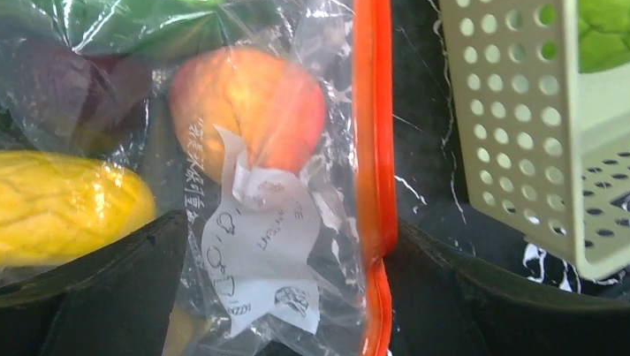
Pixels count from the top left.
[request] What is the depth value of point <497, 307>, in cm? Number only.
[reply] 7.3
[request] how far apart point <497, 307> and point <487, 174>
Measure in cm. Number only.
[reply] 18.0
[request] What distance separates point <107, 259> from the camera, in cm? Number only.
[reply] 9.2
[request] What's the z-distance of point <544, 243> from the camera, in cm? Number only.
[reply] 21.2
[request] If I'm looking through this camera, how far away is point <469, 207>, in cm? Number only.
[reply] 27.1
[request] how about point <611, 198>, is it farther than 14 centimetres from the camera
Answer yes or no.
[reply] yes
